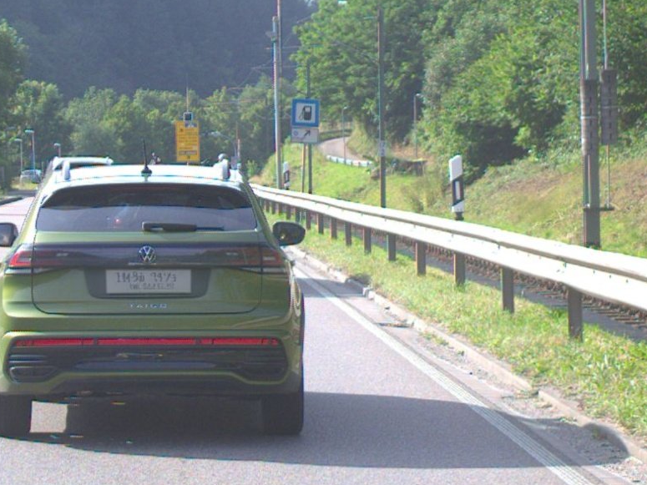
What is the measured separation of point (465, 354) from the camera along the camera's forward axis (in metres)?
23.0

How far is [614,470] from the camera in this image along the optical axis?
14.5 m

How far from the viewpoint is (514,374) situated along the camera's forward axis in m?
20.8

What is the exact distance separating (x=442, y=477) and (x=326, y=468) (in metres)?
0.68

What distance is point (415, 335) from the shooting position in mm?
25262

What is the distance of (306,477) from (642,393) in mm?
3673

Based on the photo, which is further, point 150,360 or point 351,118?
point 351,118

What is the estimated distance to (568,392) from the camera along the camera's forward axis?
59.9 feet

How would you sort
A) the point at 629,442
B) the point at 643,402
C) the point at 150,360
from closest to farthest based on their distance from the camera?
the point at 150,360
the point at 629,442
the point at 643,402

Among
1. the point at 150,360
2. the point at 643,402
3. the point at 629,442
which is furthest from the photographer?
the point at 643,402

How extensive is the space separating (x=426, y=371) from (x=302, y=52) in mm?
48482

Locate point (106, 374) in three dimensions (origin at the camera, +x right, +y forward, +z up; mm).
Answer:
(-1094, 14411, -662)

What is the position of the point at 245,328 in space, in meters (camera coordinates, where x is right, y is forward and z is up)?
(-0.39, 14.52, -0.43)

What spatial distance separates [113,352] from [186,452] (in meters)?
0.78

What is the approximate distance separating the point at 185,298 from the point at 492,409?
3776 millimetres

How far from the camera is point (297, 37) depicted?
6916 cm

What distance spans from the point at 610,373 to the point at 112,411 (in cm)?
467

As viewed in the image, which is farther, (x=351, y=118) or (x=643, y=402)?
(x=351, y=118)

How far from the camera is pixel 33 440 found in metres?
15.0

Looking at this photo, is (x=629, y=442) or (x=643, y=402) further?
(x=643, y=402)

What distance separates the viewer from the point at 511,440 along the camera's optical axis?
52.4 feet

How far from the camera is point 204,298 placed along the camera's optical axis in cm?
1462

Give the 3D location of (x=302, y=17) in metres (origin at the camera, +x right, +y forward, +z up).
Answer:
(-0.51, 69.27, 5.43)
